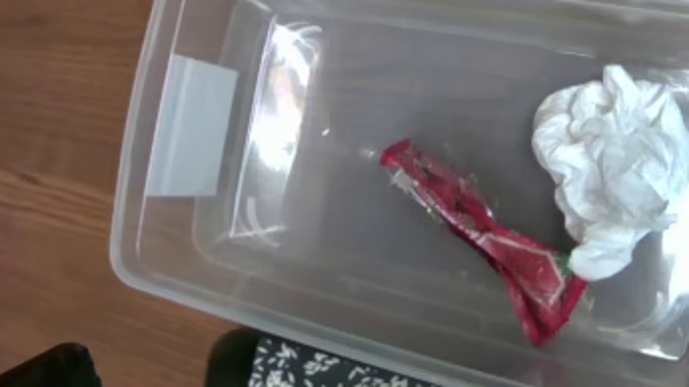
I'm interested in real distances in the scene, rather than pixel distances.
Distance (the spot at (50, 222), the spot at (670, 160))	444 millimeters
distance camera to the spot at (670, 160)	306 millimeters
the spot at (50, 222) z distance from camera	524 millimeters
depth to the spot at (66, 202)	518 millimeters
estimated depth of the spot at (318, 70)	427 millimeters
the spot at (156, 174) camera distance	376 millimeters
